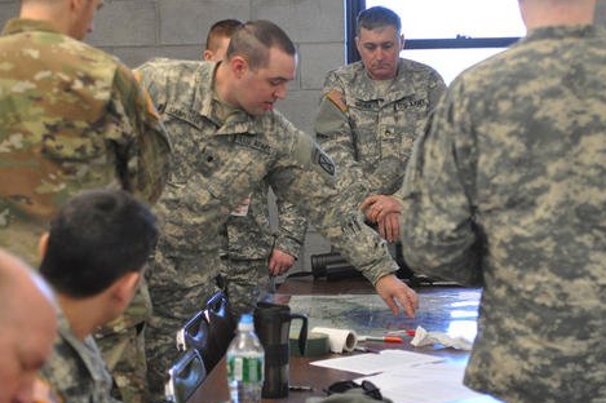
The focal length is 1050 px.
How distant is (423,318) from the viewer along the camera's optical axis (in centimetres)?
317

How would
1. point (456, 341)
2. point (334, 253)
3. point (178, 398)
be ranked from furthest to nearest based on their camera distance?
point (334, 253), point (456, 341), point (178, 398)

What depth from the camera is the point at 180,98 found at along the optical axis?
3.26m

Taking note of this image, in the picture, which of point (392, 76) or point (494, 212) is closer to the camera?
point (494, 212)

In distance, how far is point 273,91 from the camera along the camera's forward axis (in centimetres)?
315

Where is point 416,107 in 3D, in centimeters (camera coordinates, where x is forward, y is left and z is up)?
(456, -49, 41)

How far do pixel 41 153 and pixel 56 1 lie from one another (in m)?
0.38

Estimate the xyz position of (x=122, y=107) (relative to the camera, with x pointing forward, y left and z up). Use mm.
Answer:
(2329, 399, 207)

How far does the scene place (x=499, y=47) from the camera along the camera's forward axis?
5598 mm

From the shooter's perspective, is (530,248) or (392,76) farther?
(392,76)

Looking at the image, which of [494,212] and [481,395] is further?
[481,395]

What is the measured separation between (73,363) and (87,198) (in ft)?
0.88

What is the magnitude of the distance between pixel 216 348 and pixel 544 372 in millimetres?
1194

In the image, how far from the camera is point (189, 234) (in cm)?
330

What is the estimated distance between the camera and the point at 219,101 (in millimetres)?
3242

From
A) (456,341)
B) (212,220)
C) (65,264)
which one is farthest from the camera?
(212,220)

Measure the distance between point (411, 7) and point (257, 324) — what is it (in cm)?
355

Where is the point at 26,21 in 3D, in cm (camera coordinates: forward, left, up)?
(235, 61, 40)

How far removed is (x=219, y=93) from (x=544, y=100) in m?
1.59

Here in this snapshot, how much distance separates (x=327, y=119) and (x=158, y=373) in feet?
5.39

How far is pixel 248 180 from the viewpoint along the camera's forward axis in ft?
10.6

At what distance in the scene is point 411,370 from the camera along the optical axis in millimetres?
2494

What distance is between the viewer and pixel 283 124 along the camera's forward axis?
10.8 ft
